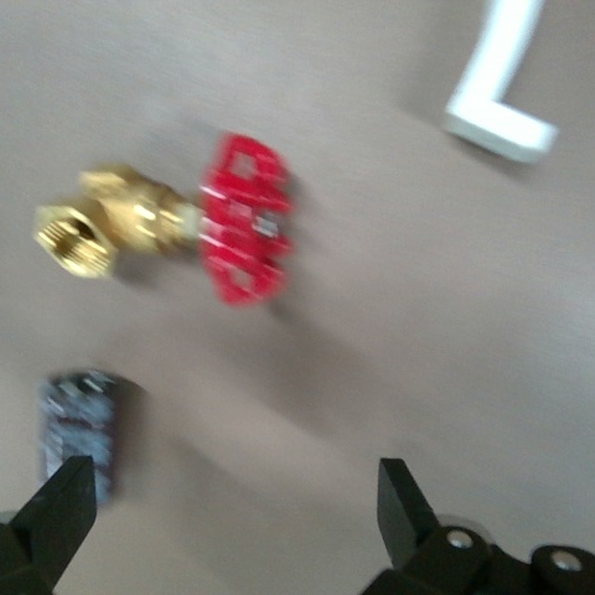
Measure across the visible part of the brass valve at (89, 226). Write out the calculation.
True span ≈ 4.6 cm
Endpoints: (41, 243), (179, 195)
Span in pixels = √((179 − 41)² + (243 − 195)²) = 146 px
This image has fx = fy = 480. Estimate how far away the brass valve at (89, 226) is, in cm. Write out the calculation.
Distance = focal length × true span ÷ span in pixels = 480 × 4.6 ÷ 146 = 15.1 cm
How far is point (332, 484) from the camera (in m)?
0.187
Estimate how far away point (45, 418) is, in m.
0.175
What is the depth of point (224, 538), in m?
0.199
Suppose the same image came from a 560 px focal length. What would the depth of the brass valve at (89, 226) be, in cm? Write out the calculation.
Distance = focal length × true span ÷ span in pixels = 560 × 4.6 ÷ 146 = 17.6 cm
